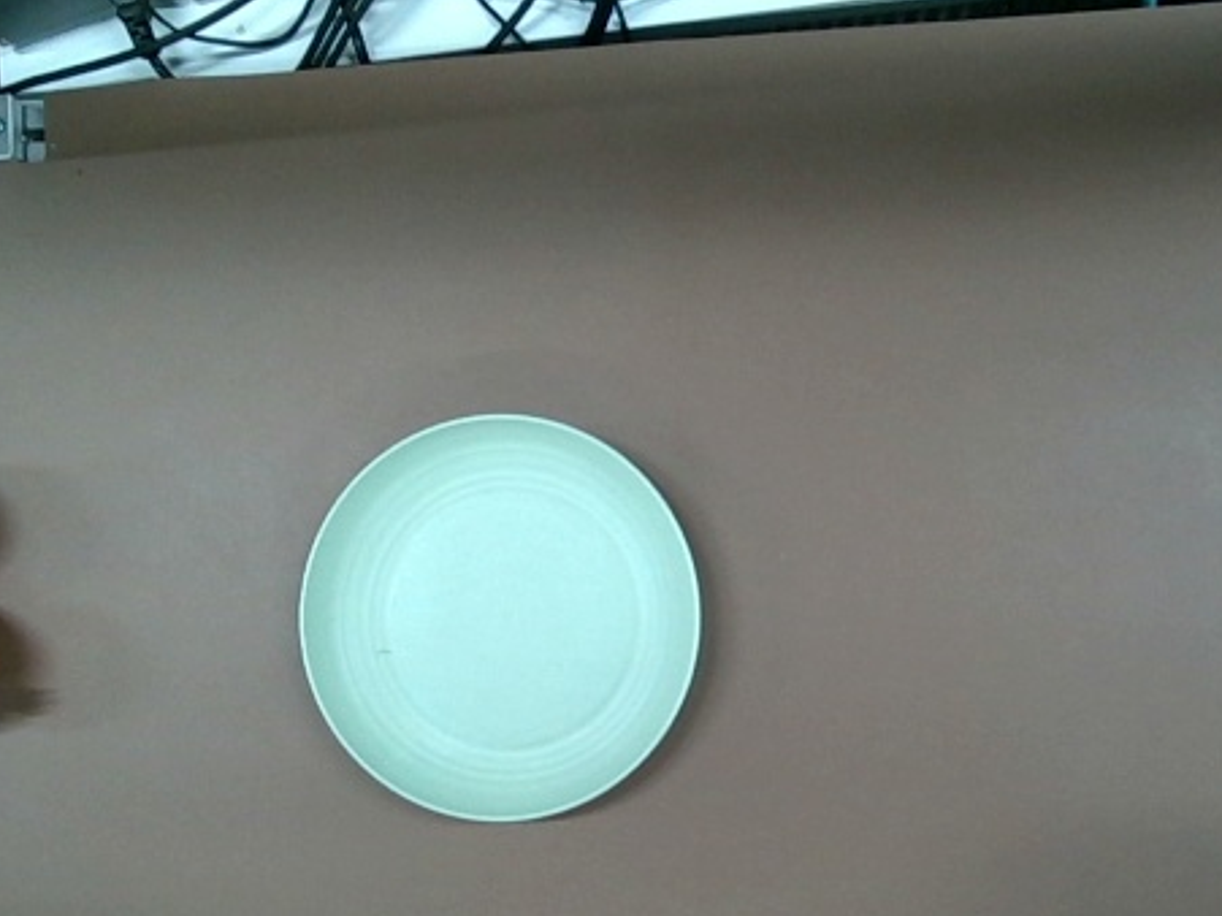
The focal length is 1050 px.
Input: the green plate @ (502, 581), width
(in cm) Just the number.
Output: 22.9
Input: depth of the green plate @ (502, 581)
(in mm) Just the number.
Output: 603
